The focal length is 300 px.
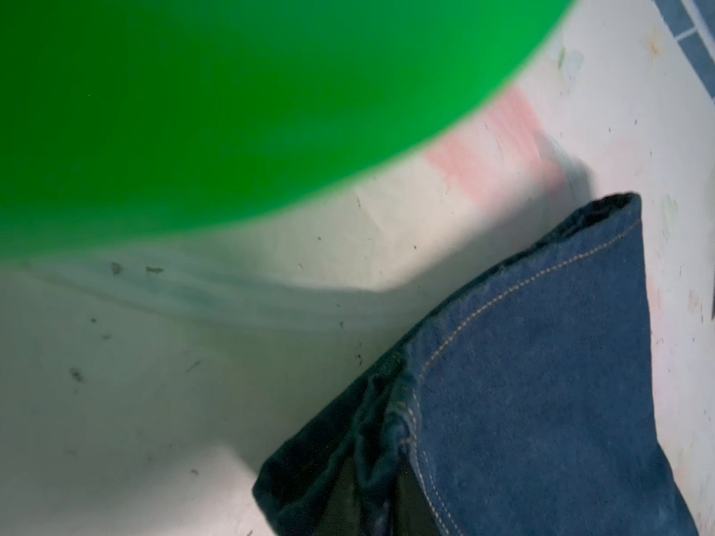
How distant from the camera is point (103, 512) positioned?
88mm

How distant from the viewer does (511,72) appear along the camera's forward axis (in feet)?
0.54

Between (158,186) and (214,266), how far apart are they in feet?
0.09

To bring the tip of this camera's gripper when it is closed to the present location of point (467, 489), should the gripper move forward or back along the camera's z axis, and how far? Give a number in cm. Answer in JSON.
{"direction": "forward", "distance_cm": 3.0}

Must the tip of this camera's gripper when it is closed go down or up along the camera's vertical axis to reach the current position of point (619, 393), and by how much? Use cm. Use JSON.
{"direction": "down", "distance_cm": 2.2}

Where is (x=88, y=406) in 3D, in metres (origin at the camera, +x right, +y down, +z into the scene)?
(-0.074, 0.036, 0.087)

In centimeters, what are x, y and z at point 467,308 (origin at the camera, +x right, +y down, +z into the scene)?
(4.9, 1.7, 13.0)

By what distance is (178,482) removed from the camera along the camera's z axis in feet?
0.31

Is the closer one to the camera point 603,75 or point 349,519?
point 349,519

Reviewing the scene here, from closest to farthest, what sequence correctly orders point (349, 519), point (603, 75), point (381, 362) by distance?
1. point (349, 519)
2. point (381, 362)
3. point (603, 75)

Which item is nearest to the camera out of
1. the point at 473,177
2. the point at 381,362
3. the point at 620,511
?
the point at 381,362

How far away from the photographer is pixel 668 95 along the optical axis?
26.1 centimetres

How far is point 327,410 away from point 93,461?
6.7 cm

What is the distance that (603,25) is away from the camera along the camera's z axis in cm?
20.9

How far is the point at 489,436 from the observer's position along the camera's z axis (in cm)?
13.0

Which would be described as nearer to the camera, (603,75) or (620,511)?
(620,511)

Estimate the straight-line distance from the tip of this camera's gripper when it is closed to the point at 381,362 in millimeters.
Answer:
34

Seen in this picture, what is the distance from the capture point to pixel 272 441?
0.352ft

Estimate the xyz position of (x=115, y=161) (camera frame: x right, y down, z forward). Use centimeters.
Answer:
(-6.7, -2.8, 9.1)

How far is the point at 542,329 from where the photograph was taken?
0.15m

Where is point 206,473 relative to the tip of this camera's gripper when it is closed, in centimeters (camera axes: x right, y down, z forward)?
(-5.6, 0.9, 0.6)

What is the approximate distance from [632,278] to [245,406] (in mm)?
229

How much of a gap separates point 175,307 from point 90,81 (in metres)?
0.06

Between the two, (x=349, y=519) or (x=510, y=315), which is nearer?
(x=349, y=519)

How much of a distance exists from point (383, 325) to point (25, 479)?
4.33 inches

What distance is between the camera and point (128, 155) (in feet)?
0.30
